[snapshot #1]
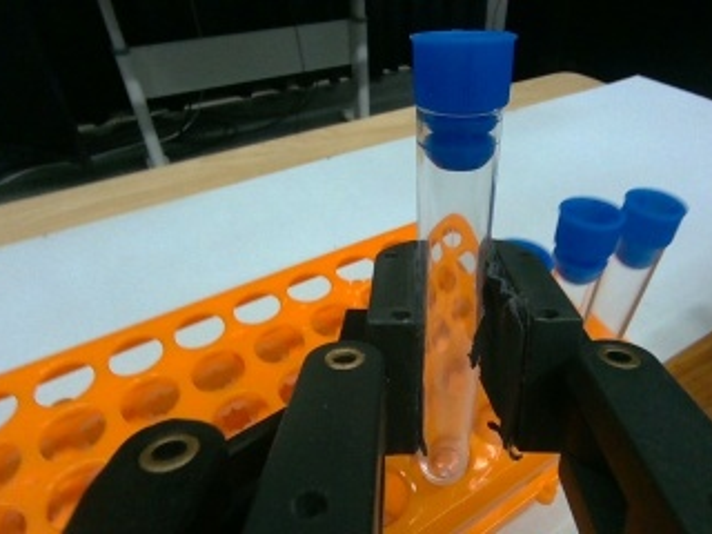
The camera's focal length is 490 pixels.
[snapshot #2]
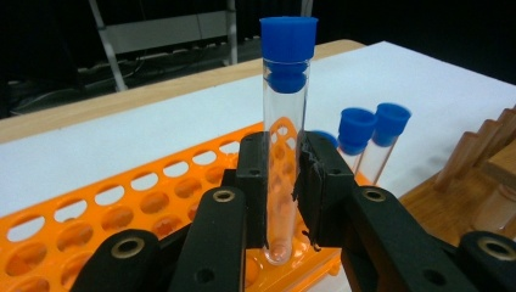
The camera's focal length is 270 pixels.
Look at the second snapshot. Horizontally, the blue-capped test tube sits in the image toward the right.
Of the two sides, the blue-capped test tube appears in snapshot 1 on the right.
